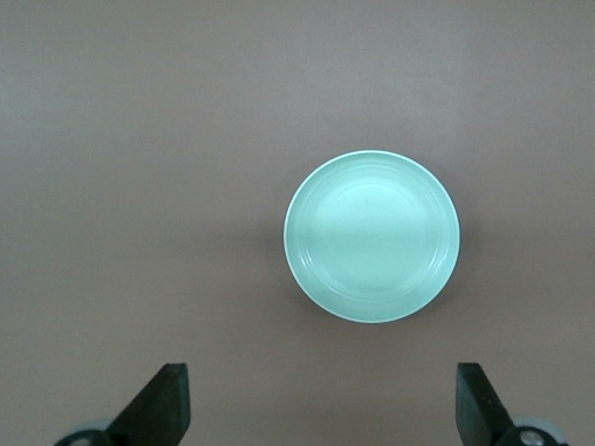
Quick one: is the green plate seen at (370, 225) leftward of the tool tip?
No
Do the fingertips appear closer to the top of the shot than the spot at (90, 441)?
Yes
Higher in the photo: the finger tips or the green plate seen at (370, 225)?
The green plate seen at (370, 225)
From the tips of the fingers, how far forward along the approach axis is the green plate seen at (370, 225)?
36.6 centimetres
